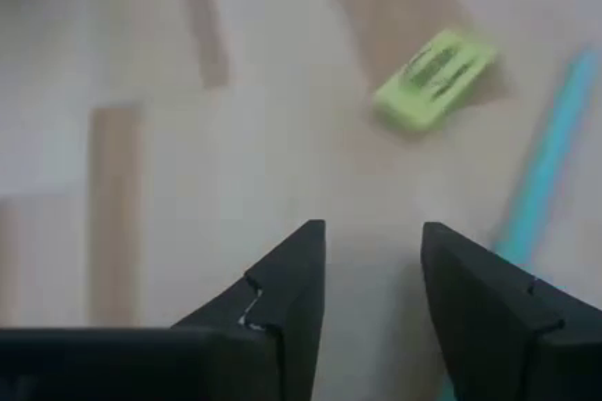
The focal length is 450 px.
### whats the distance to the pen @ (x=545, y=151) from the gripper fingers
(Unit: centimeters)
6.4 cm

